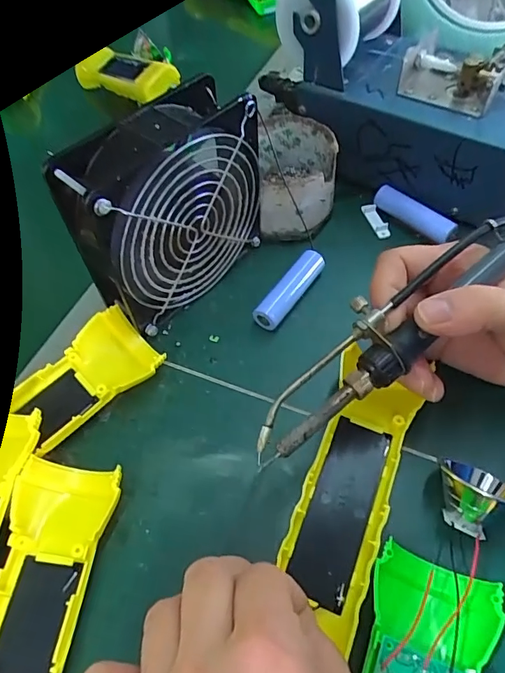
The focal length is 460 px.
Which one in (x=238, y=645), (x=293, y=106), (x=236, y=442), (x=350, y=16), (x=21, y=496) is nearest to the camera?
(x=238, y=645)

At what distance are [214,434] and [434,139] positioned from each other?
24.5 cm

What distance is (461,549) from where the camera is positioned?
230 mm

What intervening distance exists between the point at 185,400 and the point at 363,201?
0.713 feet

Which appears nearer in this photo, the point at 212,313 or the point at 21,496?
the point at 21,496

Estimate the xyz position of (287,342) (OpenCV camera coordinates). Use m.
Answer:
(0.023, 0.004, 0.306)

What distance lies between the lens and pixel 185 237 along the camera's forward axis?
275 millimetres

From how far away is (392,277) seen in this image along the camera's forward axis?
234 millimetres

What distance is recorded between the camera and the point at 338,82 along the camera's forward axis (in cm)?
33.2

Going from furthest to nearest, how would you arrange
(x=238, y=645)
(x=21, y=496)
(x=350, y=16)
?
(x=350, y=16) → (x=21, y=496) → (x=238, y=645)

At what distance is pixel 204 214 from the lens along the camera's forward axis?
0.910ft

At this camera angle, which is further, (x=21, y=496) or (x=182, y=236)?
(x=182, y=236)

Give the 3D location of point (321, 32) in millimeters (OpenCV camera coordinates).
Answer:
(46, -206, 312)

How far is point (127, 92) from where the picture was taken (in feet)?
1.48

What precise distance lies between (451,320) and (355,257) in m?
0.15

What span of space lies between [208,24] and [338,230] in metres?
0.47

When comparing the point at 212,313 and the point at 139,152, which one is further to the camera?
the point at 212,313

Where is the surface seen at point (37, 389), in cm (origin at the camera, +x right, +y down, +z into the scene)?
(-12.7, 3.2, 27.4)

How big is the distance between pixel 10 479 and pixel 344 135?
31.9 cm

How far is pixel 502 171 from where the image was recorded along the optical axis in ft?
1.01

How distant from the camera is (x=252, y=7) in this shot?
596mm

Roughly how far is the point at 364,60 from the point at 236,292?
199 mm

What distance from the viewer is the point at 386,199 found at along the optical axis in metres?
0.36
